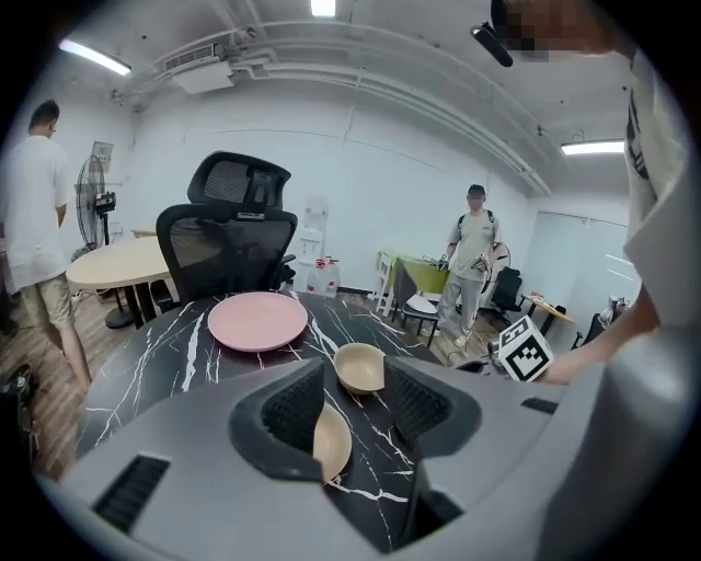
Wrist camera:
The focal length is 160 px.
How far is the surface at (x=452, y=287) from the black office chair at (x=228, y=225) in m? 2.01m
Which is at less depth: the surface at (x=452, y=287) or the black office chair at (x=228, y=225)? the black office chair at (x=228, y=225)
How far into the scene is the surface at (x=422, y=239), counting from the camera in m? 2.34m
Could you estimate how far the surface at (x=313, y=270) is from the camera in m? 1.85m
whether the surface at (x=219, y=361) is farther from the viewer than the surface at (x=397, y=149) no
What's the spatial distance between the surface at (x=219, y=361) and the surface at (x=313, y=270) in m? 1.63m
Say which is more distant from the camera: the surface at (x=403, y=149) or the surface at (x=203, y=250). the surface at (x=403, y=149)
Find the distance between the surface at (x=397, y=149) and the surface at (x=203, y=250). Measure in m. 2.51m
